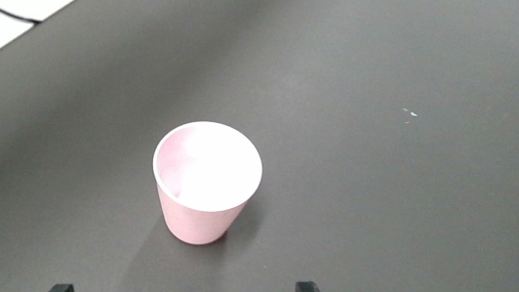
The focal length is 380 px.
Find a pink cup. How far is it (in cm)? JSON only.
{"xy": [206, 163], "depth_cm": 31.0}
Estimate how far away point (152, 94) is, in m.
0.41
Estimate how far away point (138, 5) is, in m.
0.50
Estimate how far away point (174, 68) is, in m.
0.43
